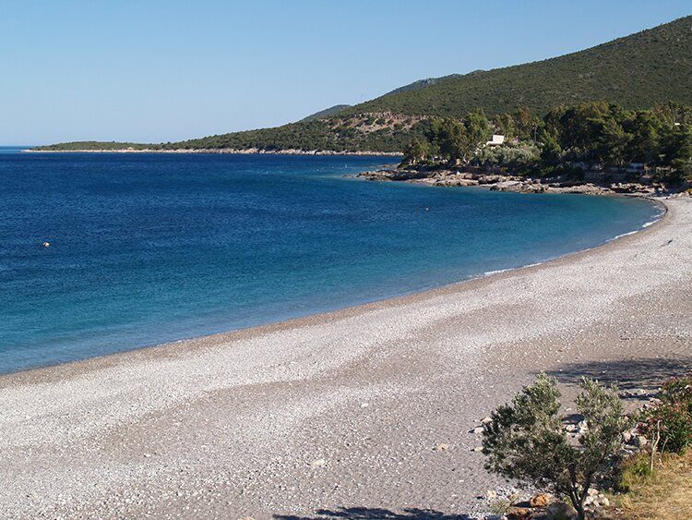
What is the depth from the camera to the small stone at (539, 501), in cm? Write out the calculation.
Edge pixels: (529, 500), (551, 500)
True size parallel to the image plane ≈ 32.7 cm
Size in pixels = 551 - 529 = 22 px
Focal length ≈ 680 px
Depth = focal length * true size / size in pixels = 680 * 32.7 / 22 = 1010.7 cm
